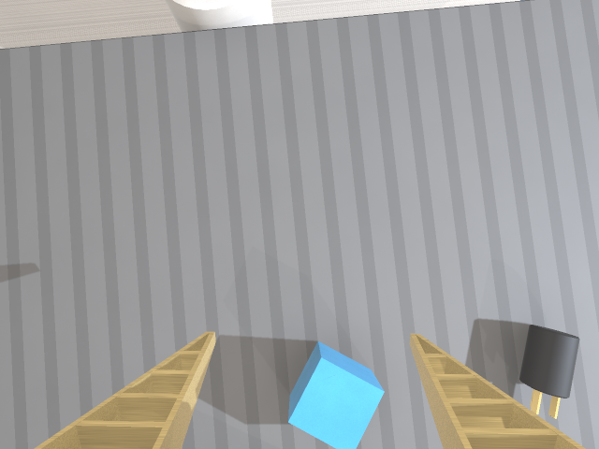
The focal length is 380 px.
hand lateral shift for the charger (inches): 6 to the right
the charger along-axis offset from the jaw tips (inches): 3
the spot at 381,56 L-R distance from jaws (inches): 2 to the right
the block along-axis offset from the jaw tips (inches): 2
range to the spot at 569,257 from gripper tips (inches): 10
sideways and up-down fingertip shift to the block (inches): 1 to the right and 3 down
